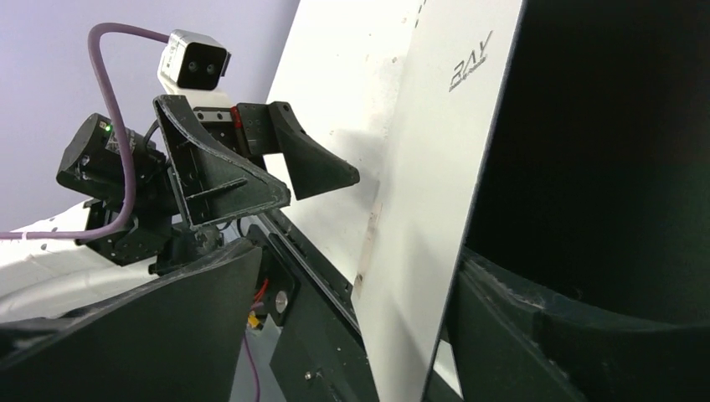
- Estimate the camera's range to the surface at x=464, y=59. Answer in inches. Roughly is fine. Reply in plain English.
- Around 6 inches.
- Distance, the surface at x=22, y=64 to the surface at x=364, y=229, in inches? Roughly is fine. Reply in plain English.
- approx 24 inches
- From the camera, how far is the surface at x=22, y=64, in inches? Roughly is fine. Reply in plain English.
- The depth is 22 inches.
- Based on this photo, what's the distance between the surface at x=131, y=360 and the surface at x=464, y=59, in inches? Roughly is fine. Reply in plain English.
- It comes to 6 inches.
